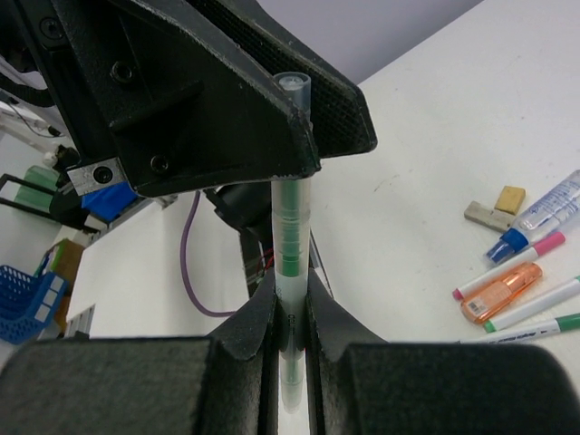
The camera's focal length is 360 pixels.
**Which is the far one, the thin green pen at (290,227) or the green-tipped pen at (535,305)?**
Probably the green-tipped pen.

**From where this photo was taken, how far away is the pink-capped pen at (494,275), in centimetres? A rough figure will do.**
The pink-capped pen at (494,275) sits about 37 centimetres away.

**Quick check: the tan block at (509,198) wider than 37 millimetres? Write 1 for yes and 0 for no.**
0

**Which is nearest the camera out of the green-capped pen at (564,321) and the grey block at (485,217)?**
The green-capped pen is nearer.

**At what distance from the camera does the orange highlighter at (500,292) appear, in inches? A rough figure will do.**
14 inches from the camera.

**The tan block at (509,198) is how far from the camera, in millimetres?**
The tan block at (509,198) sits about 399 millimetres away.

